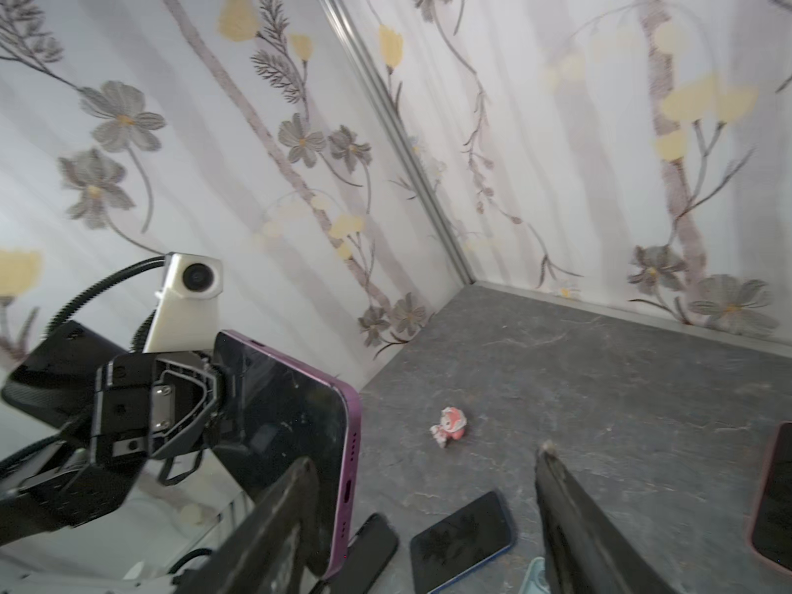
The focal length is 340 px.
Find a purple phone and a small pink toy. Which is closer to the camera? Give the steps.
Purple phone: pixel (295, 427), depth ≈ 14.8 cm
Small pink toy: pixel (449, 422), depth ≈ 57.5 cm
Comparison: 14.8 < 57.5
Closer: purple phone
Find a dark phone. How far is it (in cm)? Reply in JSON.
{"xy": [463, 540], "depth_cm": 45.0}
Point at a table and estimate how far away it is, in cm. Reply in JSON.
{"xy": [604, 360], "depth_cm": 56.2}
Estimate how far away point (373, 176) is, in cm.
82.1
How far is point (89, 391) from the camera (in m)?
0.267
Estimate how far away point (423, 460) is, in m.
0.587
